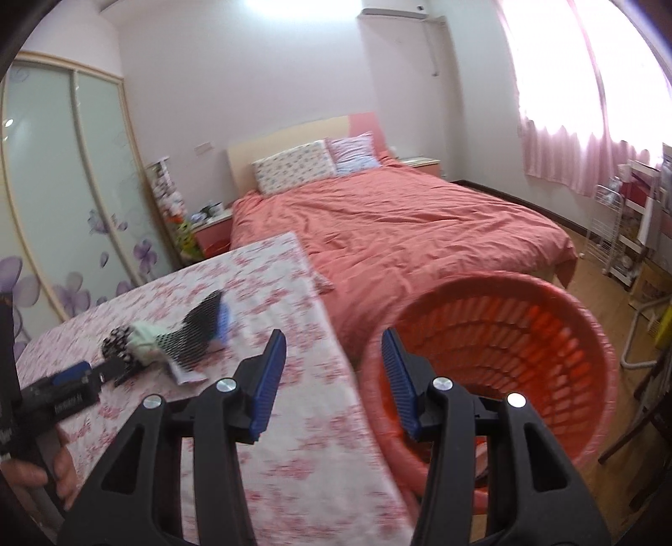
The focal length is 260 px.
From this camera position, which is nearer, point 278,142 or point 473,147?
point 278,142

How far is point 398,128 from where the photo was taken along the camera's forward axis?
7.897ft

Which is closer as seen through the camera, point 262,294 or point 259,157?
point 262,294

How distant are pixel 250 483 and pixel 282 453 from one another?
0.037 m

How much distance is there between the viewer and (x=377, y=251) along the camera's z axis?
901 millimetres

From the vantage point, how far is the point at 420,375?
8.2 cm

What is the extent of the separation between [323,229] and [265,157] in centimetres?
135.6

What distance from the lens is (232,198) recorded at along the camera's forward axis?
7.561 ft

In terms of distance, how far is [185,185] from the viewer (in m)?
2.101

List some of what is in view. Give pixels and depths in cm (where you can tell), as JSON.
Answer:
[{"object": "sliding wardrobe", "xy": [63, 189]}, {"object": "white rack", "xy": [622, 227]}, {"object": "orange plastic basket", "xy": [504, 357], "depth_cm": 32.3}, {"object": "coral cover", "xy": [399, 223], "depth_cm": 111.3}]

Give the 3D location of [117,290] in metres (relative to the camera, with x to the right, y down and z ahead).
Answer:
(-1.479, 0.111, 1.300)

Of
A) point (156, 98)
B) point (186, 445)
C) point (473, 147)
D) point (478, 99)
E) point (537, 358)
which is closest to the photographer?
point (186, 445)

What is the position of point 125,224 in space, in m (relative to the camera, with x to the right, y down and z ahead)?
(-1.642, -0.394, 1.512)

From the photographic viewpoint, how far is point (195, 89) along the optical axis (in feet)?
5.556

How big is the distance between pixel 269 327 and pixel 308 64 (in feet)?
8.613

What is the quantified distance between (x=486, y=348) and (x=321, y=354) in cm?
26.7

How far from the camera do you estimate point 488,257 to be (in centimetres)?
72.5

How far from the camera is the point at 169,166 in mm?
1959
